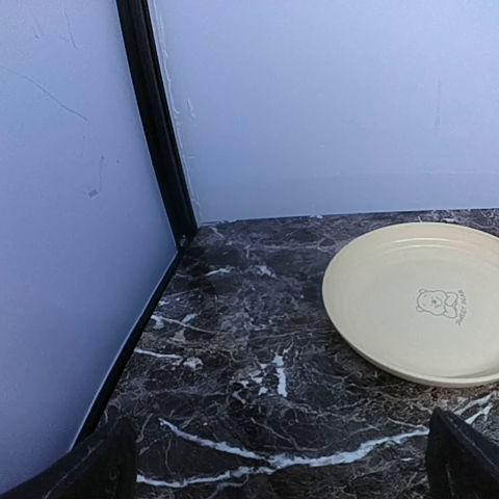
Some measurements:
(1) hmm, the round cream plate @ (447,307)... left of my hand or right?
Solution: right
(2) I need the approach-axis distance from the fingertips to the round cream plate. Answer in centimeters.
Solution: 16.8 cm
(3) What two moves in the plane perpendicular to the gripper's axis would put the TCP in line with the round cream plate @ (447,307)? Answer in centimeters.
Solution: right by 14.1 cm; down by 6.6 cm
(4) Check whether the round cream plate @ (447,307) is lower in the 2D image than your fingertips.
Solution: no
